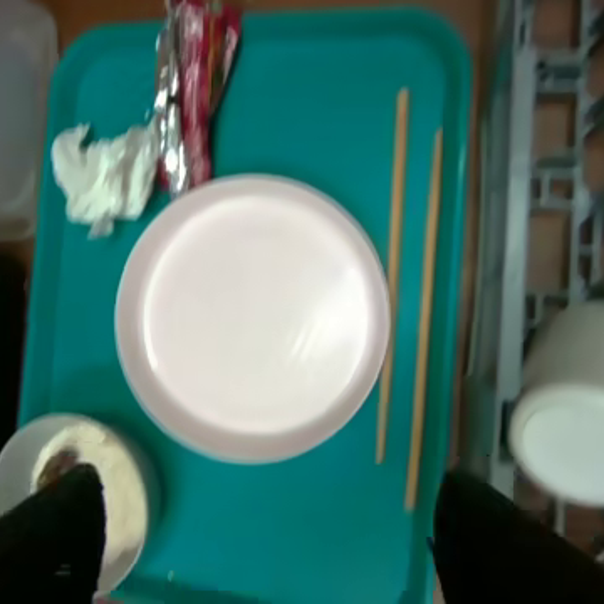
(1) How far is the chopstick at (437, 148) from the end effector fingertips in metres? Format: JSON
Solution: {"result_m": 0.306}
